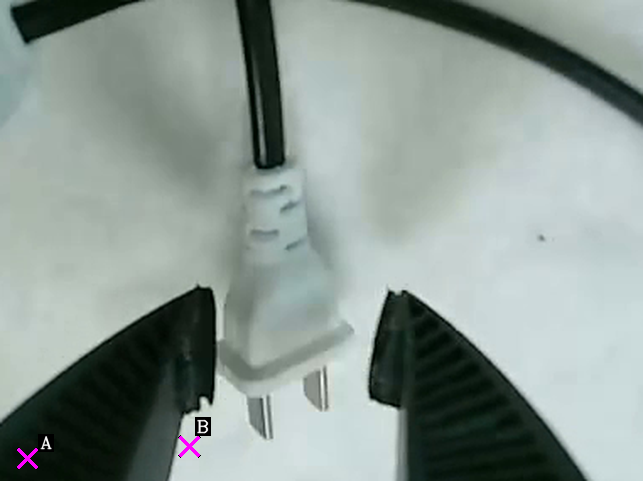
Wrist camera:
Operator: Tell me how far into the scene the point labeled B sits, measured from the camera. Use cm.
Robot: The scene depth at the point labeled B is 17.3 cm.
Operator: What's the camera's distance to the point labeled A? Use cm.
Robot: From where the picture was taken, the point labeled A is about 9.2 cm away.
